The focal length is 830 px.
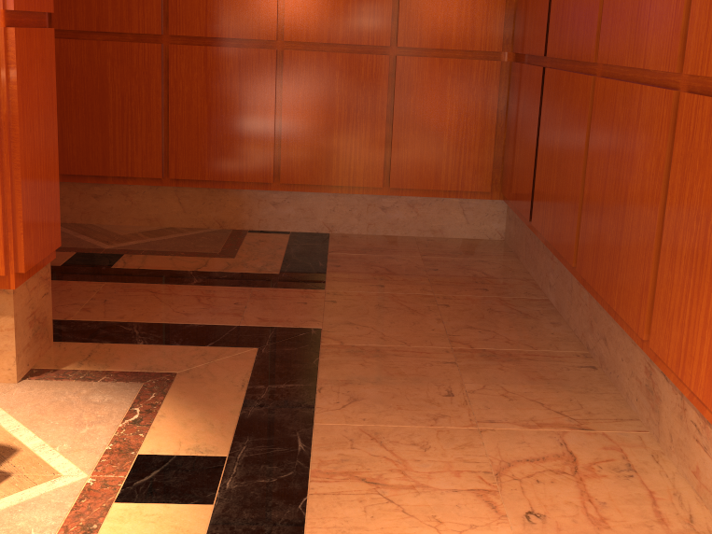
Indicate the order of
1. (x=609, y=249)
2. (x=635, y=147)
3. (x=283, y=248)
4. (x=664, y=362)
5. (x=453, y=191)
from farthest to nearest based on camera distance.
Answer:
(x=453, y=191), (x=283, y=248), (x=609, y=249), (x=635, y=147), (x=664, y=362)

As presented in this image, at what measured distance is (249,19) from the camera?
14.7 feet

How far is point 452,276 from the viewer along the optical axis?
13.4ft

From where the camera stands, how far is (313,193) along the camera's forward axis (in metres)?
4.80

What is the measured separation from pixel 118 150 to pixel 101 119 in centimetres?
19

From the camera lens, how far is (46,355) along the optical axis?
2.96 metres

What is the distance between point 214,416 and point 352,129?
246 cm

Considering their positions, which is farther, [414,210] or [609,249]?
[414,210]

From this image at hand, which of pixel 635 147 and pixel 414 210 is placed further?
pixel 414 210

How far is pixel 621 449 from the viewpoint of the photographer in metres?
2.45

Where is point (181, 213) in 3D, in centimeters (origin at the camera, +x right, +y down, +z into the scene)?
(-101, -31, 482)

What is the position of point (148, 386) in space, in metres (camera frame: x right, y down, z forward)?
(-0.67, 0.39, 2.74)

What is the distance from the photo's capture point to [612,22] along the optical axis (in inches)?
111

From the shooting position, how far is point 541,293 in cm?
389

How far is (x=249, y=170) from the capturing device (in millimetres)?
4710

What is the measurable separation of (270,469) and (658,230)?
1300 mm

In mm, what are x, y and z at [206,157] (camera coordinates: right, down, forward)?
(-846, -623, 4685)

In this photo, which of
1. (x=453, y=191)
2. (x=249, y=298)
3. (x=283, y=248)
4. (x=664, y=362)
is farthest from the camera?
(x=453, y=191)

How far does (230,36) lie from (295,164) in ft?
2.59

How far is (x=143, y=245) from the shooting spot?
14.5 ft

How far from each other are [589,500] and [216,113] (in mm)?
3168

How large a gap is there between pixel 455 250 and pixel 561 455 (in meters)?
2.28

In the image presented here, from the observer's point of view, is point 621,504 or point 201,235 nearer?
point 621,504
